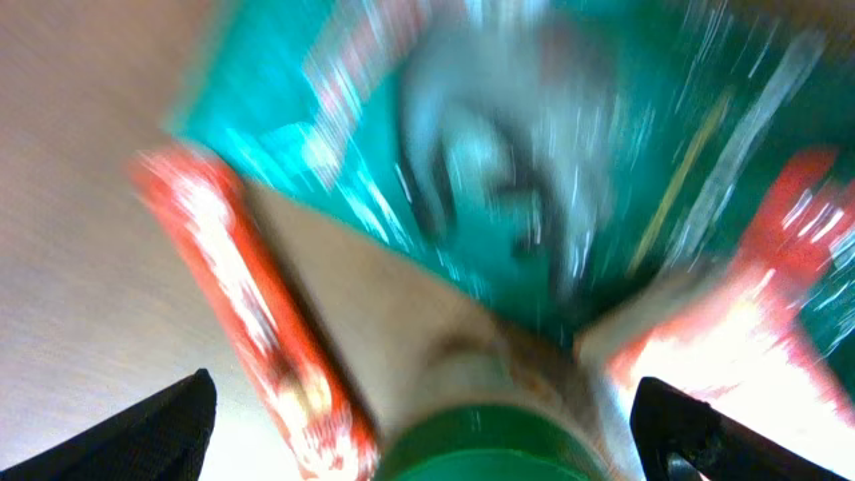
A cursor meant for the red tube seen at (255, 306) was placed on the teal pack seen at (535, 161) by mistake. Which direction, as seen in this photo, corrects it: right or left?
A. left B. right
A
If the red tube seen at (255, 306) were turned to face the teal pack seen at (535, 161), would it be facing to the left or right in the photo?
A. left B. right
B
